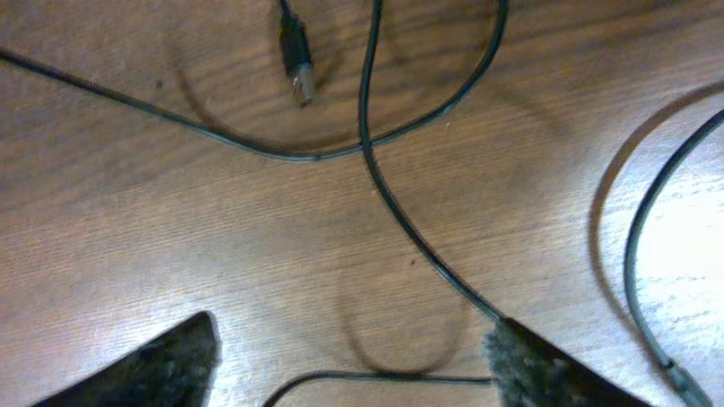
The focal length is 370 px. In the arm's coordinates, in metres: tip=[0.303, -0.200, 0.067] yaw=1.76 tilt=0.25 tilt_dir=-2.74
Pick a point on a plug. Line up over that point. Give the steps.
Plug: pixel (292, 37)
Going straight down, the gripper lands at: (369, 243)
Offset right in the picture ≈ -0.031 m
Offset up in the picture ≈ 0.086 m
Picture right, in the arm's axes = (cos(yaw), sin(yaw)) = (cos(1.76), sin(1.76)) = (-0.188, 0.982)
Picture up, in the arm's axes = (-sin(yaw), cos(yaw)) = (-0.982, -0.188)
Move = offset right × picture right + offset up × picture up = -0.031 × (-0.188, 0.982) + 0.086 × (-0.982, -0.188) = (-0.079, -0.047) m
New position = tip + move = (0.303, -0.200) + (-0.079, -0.047) = (0.224, -0.247) m
Length of the move = √((-0.079)² + (-0.047)²) = 0.092 m
Already lined up (within 0.02 m)? 0.092 ≥ 0.02, so no
